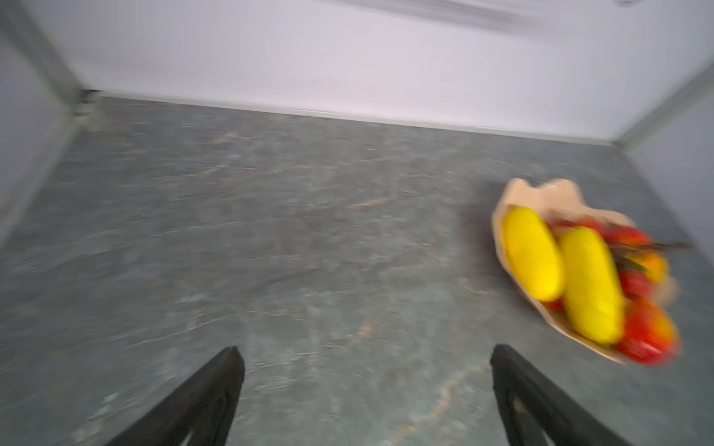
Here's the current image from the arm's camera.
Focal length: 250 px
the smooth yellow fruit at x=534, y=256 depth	13 inches
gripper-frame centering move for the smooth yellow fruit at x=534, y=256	9 inches right; 4 inches down
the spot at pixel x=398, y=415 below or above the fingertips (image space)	below
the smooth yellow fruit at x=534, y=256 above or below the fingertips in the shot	above
